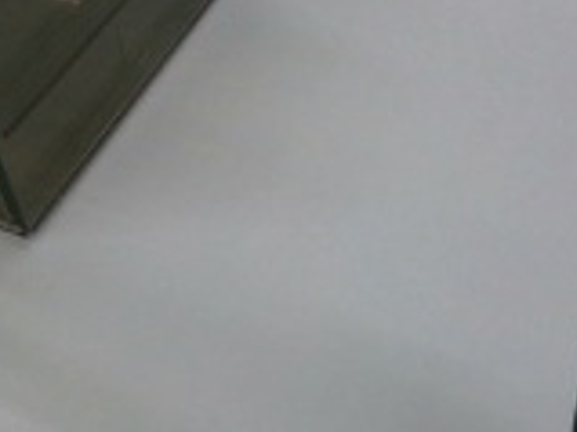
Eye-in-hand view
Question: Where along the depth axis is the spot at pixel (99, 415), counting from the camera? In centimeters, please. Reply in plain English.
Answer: The distance from the camera to the spot at pixel (99, 415) is 17.5 cm.

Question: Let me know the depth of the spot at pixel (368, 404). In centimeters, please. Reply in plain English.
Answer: In camera coordinates, the spot at pixel (368, 404) has a depth of 17.9 cm.

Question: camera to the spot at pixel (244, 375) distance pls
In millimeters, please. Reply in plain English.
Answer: The spot at pixel (244, 375) appears at a camera distance of 182 mm.

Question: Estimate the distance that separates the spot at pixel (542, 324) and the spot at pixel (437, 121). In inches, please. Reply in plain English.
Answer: The spot at pixel (437, 121) lies at a distance from the spot at pixel (542, 324) of about 2.7 in.

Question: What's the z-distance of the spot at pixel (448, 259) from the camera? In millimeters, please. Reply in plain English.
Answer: Looking through the camera, the spot at pixel (448, 259) is about 204 mm away.

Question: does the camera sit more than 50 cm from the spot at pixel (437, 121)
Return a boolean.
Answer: False

